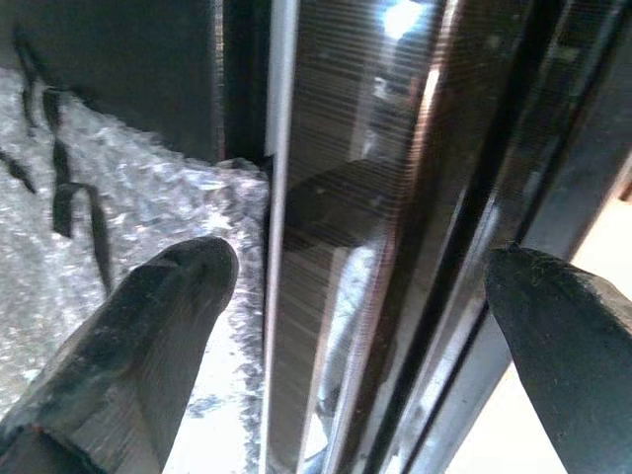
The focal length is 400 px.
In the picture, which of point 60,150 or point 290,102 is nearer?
point 290,102

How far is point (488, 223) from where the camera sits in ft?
0.36

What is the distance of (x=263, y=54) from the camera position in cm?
9.8

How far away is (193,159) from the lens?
0.11 m

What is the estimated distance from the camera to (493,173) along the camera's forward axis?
0.10 meters

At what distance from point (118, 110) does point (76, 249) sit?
0.07 metres

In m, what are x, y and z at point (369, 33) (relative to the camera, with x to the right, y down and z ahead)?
(0.011, -0.043, 0.084)

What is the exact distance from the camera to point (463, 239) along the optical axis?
11.4 centimetres

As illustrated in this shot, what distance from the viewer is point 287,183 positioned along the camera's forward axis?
106 millimetres

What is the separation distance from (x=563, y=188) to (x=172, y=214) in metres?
0.10

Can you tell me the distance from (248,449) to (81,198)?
0.442 ft

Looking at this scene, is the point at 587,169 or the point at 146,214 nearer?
the point at 587,169

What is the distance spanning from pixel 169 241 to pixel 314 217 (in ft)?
0.15

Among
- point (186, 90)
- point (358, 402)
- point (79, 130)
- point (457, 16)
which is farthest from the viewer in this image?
point (358, 402)

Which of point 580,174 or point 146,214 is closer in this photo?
point 580,174

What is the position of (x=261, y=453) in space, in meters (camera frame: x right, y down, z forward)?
(-0.027, 0.106, 0.191)

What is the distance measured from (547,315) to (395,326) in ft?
0.19

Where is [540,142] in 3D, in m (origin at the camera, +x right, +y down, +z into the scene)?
(0.054, -0.022, 0.096)

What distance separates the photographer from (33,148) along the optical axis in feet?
0.48

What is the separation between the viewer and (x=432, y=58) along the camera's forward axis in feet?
0.27

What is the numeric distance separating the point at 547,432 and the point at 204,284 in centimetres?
7.3

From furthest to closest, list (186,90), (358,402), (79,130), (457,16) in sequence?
(358,402) → (79,130) → (186,90) → (457,16)

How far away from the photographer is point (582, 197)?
0.10 metres
